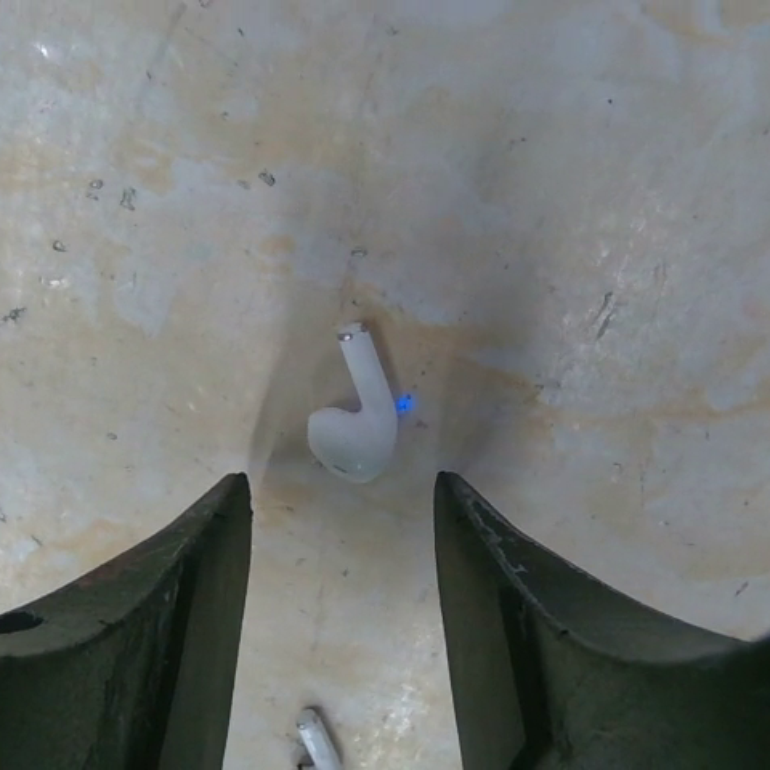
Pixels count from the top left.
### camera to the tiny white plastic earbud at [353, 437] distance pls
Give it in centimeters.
15 cm.

